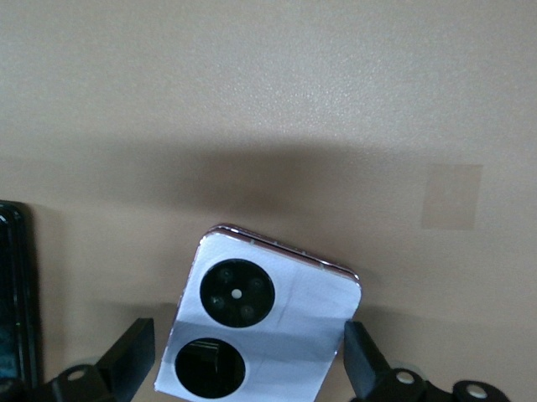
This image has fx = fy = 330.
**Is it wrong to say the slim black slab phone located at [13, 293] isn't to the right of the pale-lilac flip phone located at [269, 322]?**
No

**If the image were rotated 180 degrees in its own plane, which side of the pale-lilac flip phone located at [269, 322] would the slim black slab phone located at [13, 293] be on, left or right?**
Right

